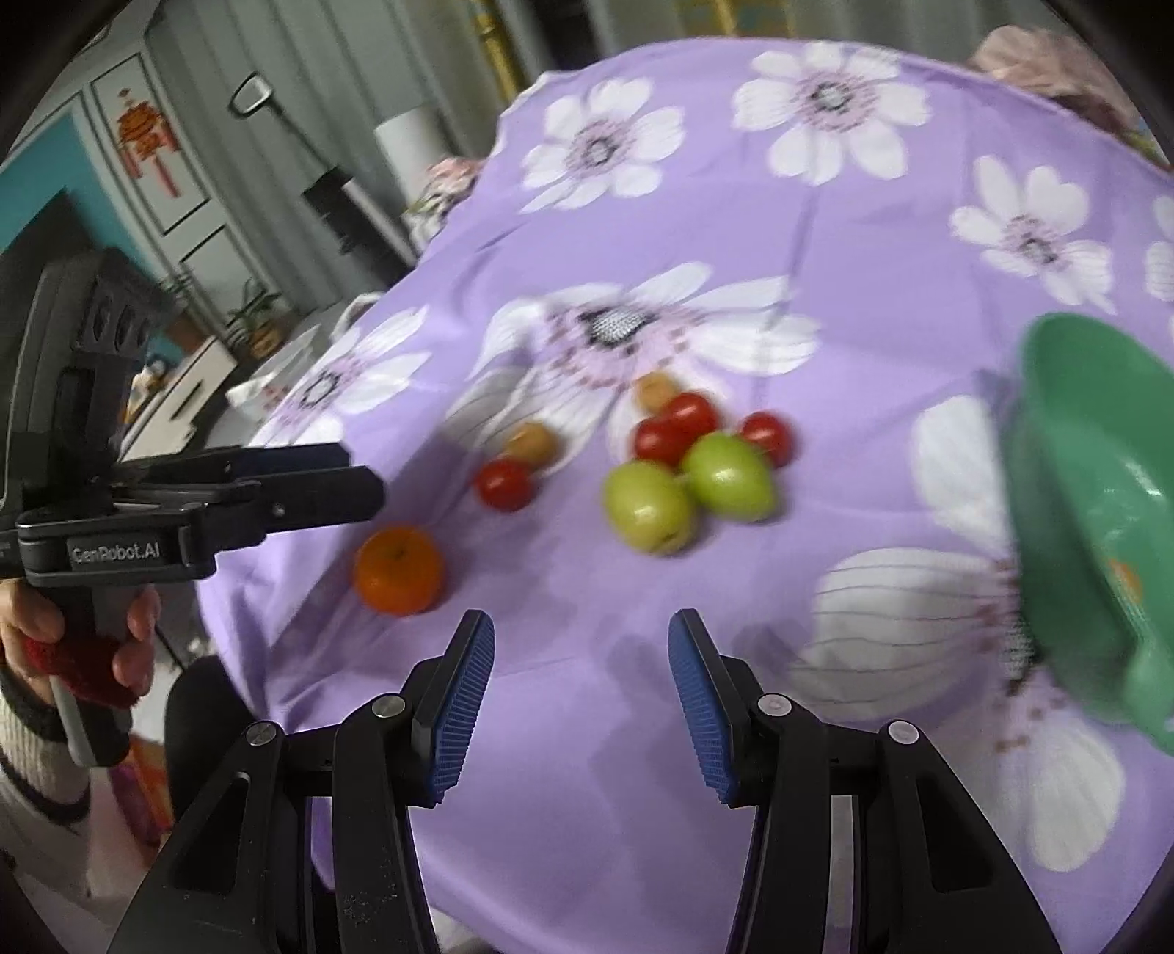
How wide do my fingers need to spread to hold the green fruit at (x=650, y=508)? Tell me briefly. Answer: 3 cm or so.
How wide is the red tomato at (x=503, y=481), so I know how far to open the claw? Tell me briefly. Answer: Approximately 3 cm.
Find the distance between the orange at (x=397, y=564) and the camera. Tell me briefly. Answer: Approximately 19 cm.
